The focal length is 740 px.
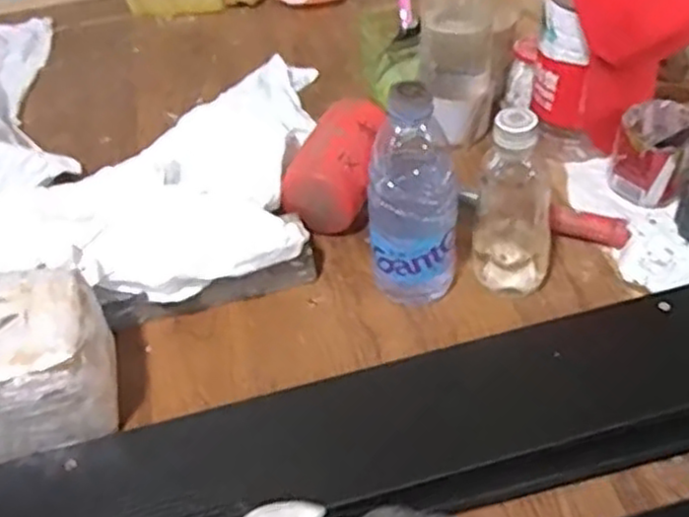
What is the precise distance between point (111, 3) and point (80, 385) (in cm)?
72.2

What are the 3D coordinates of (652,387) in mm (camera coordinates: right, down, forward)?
(213, 89, 511)

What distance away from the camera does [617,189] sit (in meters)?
0.701

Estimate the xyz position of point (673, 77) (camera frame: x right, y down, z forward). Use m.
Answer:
(0.368, -0.202, 0.825)

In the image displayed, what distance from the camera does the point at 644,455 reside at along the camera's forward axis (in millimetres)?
498

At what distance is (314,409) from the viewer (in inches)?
20.72

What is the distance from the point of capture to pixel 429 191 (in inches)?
21.49

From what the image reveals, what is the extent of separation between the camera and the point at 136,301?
61.8 cm

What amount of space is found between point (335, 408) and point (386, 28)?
0.493m

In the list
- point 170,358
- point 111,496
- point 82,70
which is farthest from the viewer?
point 82,70

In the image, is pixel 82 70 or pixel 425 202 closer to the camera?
pixel 425 202

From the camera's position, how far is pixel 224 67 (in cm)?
93.2

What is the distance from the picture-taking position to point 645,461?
0.506 metres

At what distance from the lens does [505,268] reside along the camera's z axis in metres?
0.594

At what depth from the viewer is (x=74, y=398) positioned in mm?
510

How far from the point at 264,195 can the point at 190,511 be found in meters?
0.296

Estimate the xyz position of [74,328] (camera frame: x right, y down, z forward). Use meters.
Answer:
(-0.187, 0.048, 0.511)

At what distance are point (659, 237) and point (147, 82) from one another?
62.1 centimetres

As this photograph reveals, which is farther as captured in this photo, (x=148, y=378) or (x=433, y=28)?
(x=433, y=28)

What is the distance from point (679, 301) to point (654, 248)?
0.332ft

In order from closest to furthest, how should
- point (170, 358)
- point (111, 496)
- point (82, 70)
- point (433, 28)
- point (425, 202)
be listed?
point (111, 496), point (425, 202), point (170, 358), point (433, 28), point (82, 70)

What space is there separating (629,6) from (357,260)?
1.021ft

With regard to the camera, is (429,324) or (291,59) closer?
(429,324)
